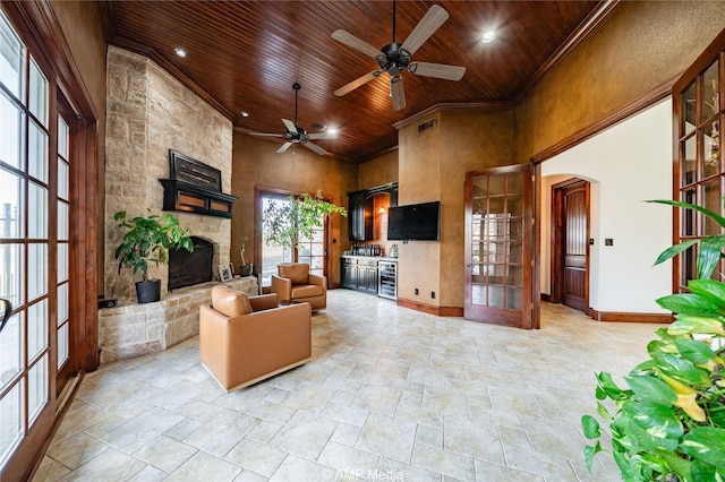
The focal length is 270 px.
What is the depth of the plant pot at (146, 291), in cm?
293.6
